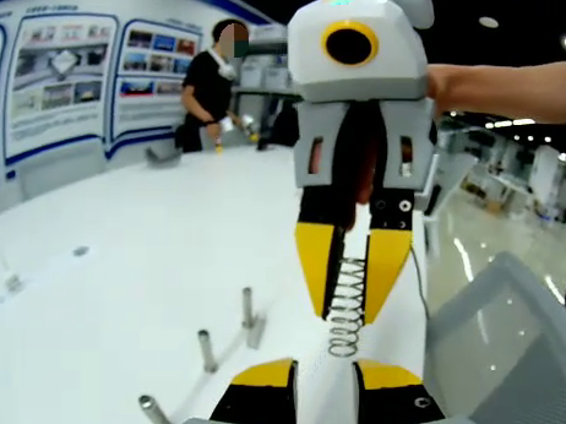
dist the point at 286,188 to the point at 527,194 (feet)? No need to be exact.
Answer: 19
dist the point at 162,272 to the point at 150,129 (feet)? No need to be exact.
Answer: 8
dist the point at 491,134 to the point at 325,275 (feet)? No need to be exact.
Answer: 22
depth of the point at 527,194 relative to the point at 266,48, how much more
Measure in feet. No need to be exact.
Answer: 4
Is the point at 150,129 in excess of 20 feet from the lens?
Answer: no
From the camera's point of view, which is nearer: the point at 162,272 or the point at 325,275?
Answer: point at 325,275
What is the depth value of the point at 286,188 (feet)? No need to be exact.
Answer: 3
